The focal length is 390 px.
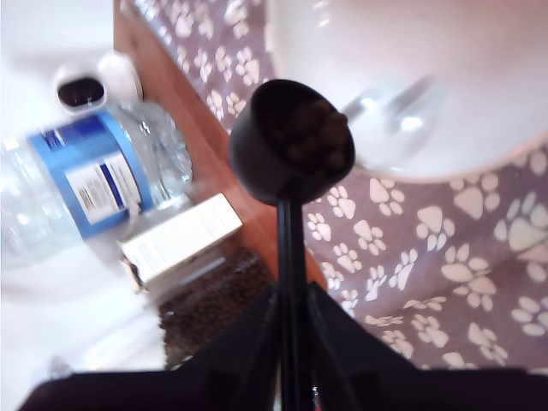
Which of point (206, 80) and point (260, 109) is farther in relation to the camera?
point (206, 80)

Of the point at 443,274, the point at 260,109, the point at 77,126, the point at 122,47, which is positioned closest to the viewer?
the point at 260,109

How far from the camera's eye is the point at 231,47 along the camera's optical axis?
35.0 cm

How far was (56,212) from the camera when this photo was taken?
0.472 m

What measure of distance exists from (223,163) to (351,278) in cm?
22.0

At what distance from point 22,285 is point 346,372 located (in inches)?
22.95

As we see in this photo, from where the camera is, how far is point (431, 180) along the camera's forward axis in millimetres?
141

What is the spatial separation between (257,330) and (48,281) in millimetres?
551

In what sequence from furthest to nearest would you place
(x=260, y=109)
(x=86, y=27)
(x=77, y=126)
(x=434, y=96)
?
(x=86, y=27) > (x=77, y=126) > (x=434, y=96) > (x=260, y=109)

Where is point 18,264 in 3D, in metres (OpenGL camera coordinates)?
(-0.331, -0.068, -0.492)

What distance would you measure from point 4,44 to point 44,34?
6.3cm

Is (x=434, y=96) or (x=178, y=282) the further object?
(x=178, y=282)

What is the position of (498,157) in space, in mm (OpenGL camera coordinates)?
(70, 17, -124)

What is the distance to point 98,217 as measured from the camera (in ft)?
1.634

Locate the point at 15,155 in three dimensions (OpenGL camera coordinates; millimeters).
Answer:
(-311, 65, -457)

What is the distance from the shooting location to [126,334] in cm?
53.7

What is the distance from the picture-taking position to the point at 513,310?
24.1 cm

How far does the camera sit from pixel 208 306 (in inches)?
19.07

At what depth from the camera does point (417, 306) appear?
1.016ft

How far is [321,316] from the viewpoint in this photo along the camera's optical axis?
10.4 centimetres

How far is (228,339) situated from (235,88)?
0.320 m

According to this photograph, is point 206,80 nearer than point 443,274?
No

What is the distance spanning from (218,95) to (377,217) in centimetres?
21.5
